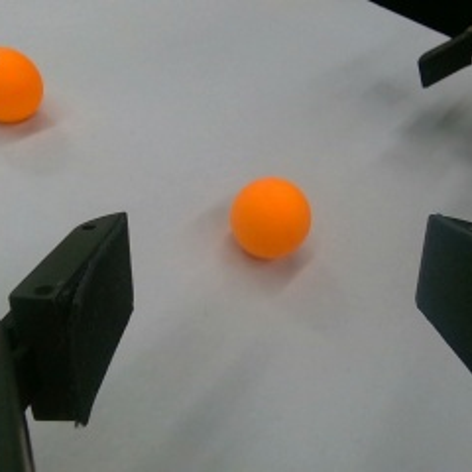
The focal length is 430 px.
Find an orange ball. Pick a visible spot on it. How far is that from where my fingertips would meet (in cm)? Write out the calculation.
Where the fingertips would meet: pixel (270, 243), depth ~ 11.2 cm
Orange ball: pixel (4, 85), depth ~ 22.6 cm
Forward = object depth - fingertip depth = 22.6 - 11.2 = 11.4 cm
Right of the fingertips ~ -13.1 cm
Down from the fingertips ~ -8.2 cm
Distance = sqrt(forward**2 + right**2 + down**2) = sqrt(11.4**2 + (-13.1)**2 + (-8.2)**2) = 19.2 cm
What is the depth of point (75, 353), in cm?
7.1
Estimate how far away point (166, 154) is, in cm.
25.9
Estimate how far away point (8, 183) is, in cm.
22.1
